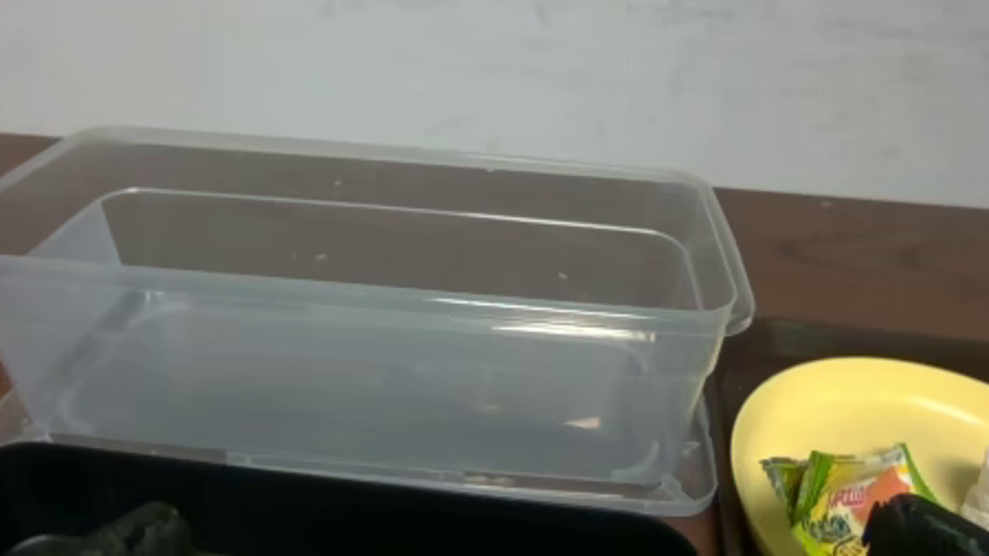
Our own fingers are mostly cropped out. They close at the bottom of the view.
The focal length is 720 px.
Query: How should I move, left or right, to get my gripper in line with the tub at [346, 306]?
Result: From what I can see, left.
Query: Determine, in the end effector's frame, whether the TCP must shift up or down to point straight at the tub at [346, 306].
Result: You'd move down.
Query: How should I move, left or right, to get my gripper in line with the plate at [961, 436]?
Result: From what I can see, right.
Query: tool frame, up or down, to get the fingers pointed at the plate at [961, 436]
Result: Shift down.
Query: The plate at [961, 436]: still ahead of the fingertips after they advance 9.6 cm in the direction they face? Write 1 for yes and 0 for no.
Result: 1
